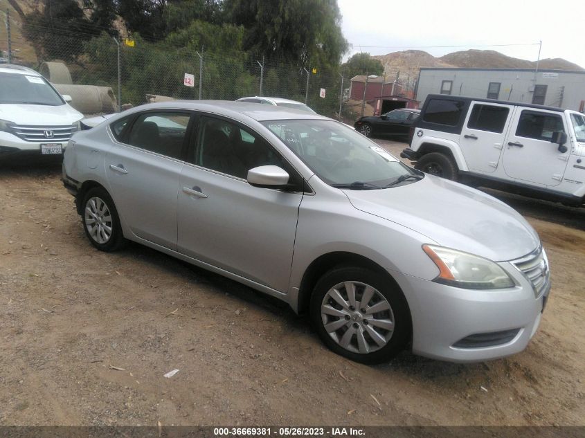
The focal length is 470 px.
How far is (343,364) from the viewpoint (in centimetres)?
312

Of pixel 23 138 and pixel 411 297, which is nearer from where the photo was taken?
pixel 411 297

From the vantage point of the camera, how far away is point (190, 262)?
13.3ft

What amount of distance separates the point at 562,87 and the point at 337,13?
15811 mm

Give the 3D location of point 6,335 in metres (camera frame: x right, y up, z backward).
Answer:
(-1.96, -0.80, -3.22)

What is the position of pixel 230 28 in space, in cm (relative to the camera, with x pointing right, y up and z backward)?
(-280, 870, -2139)

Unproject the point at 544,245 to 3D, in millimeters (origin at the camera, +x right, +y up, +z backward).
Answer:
(3436, -359, -6406)

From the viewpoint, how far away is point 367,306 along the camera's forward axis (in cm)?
301

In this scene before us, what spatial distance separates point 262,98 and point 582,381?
10.6 m

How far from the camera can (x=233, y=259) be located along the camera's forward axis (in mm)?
3668

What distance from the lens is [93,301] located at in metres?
3.80

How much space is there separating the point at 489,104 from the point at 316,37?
56.2 ft

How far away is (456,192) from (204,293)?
2279 mm

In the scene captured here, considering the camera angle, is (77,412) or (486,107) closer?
(77,412)

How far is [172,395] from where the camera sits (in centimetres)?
272

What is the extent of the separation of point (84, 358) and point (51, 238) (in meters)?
2.54

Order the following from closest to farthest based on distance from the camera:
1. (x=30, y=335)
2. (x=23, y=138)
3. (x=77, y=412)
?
1. (x=77, y=412)
2. (x=30, y=335)
3. (x=23, y=138)

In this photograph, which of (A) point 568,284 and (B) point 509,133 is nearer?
(A) point 568,284

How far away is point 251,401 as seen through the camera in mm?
2723

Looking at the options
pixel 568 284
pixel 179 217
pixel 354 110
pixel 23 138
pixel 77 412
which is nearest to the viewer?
pixel 77 412

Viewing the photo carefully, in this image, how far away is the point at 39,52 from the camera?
22906 millimetres

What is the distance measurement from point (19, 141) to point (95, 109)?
813cm

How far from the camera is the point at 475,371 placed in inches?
127
